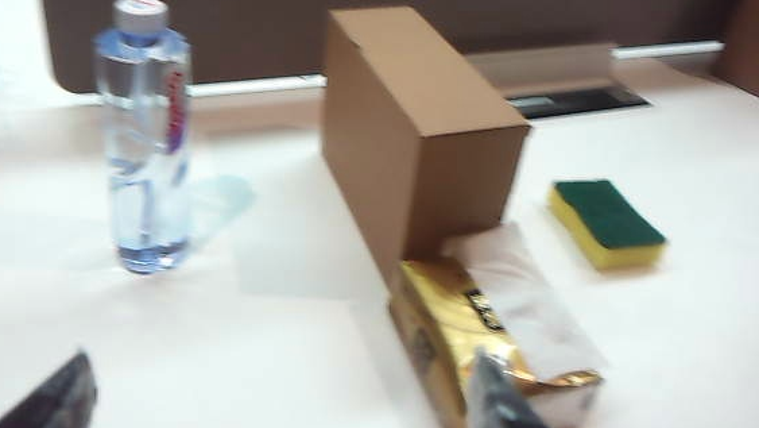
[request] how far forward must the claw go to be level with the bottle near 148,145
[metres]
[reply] Approximately 0.333 m
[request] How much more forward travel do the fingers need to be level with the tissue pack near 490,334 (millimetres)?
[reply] Approximately 242 mm
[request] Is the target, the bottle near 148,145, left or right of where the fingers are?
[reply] Left
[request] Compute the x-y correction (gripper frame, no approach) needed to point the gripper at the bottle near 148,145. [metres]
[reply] 0.138 m left, 0.154 m down
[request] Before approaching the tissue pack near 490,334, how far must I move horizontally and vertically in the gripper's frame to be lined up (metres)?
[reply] 0.112 m right, 0.251 m down
